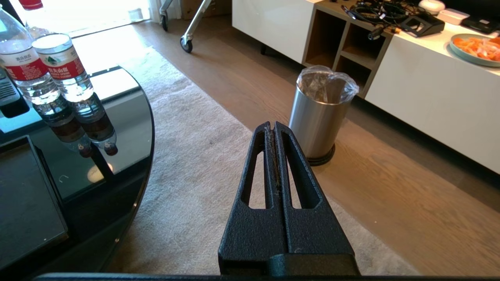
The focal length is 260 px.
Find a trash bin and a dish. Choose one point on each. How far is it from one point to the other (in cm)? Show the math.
Trash bin: pixel (327, 90), depth ~ 94.8 cm
Dish: pixel (473, 59), depth ~ 78.6 cm
Offset across the image ~ 41.2 cm
Depth offset = 94.8 - 78.6 = 16.2 cm
Distance = sqrt(offset across the image**2 + depth offset**2) = sqrt(41.2**2 + 16.2**2) = 44.3 cm
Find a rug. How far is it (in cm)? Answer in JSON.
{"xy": [202, 137], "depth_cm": 109.9}
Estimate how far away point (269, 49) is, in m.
1.64
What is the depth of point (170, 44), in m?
1.64
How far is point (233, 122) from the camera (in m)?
1.17
